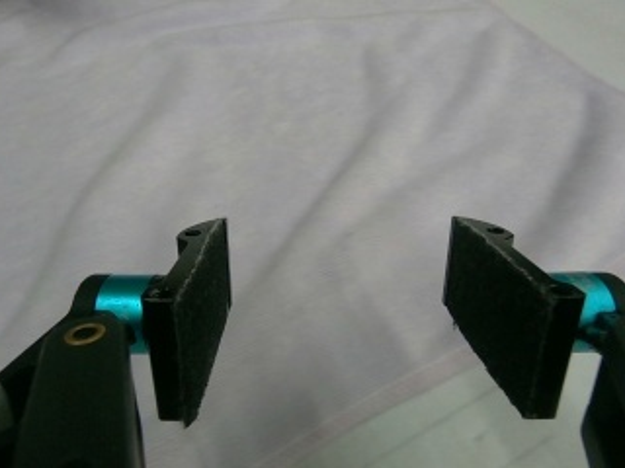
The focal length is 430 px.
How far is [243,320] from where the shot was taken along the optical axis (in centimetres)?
15.5

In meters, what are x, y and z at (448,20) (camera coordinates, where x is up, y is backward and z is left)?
(0.135, -0.270, -0.085)

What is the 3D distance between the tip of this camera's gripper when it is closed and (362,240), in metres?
0.06

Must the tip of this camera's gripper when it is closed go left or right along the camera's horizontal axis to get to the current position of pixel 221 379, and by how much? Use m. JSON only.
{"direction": "left", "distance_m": 0.035}

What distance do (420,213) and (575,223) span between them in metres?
0.06

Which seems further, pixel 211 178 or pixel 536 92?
pixel 536 92

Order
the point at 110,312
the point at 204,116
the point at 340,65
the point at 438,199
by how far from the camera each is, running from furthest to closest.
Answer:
the point at 340,65, the point at 204,116, the point at 438,199, the point at 110,312

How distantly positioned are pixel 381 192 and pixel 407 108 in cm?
6.0

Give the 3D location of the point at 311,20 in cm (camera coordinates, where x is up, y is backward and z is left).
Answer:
(13.7, -27.1, 0.1)

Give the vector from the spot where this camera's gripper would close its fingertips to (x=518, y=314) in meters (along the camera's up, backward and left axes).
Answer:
(-0.008, 0.035, -0.033)

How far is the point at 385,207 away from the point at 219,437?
0.11 metres

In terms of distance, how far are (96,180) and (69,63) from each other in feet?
0.34

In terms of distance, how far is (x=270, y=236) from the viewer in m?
0.17

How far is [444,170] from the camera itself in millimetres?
198

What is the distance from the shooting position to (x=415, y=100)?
8.86 inches

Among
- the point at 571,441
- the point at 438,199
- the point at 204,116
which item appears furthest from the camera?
the point at 204,116

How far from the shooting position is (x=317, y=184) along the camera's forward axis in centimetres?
19.2

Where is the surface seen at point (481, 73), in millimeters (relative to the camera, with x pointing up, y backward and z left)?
(90, -239, -94)

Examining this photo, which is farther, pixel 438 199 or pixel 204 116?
pixel 204 116

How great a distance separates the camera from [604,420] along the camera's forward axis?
0.07 meters

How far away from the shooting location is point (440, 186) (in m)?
0.19

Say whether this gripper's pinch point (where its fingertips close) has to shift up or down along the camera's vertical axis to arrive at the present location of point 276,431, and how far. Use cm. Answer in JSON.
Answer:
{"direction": "down", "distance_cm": 5.7}

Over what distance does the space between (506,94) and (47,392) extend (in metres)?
0.24

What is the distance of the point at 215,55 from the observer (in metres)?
0.25

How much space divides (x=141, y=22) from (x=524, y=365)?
0.961 feet

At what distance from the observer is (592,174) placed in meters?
0.20

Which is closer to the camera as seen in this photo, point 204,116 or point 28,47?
point 204,116
